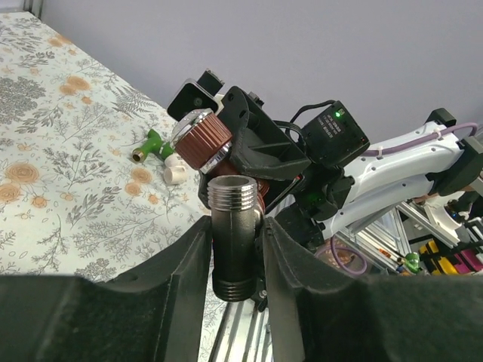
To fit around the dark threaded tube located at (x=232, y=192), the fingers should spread 17 millimeters.
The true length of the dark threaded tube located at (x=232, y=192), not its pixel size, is 54 millimeters.
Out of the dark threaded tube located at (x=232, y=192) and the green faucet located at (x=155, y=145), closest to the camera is the dark threaded tube.
